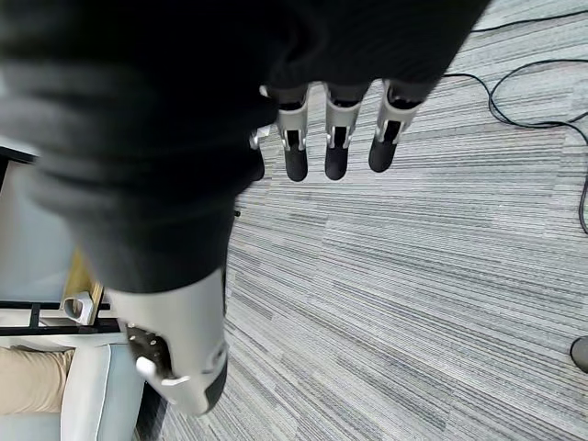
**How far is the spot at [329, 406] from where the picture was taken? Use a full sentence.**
Measured from the camera, the spot at [329, 406] is 75.1 centimetres away.

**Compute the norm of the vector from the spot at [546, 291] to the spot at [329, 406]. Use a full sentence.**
The distance separating the spot at [546, 291] and the spot at [329, 406] is roughly 54.7 centimetres.

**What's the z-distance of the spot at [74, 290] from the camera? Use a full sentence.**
Judging by eye, the spot at [74, 290] is 113.8 centimetres from the camera.

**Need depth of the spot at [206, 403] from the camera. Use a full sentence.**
From where the picture was taken, the spot at [206, 403] is about 8.2 centimetres away.

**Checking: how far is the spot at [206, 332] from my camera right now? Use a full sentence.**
Along the camera's viewing axis, the spot at [206, 332] is 6.6 centimetres out.

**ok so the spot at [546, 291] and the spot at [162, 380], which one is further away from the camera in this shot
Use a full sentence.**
Between the spot at [546, 291] and the spot at [162, 380], the greater distance from the camera belongs to the spot at [546, 291].

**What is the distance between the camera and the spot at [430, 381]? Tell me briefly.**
The spot at [430, 381] sits 58.9 centimetres from the camera.

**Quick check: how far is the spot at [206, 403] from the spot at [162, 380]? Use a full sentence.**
A string stretched from the spot at [206, 403] to the spot at [162, 380] would measure 1.9 centimetres.

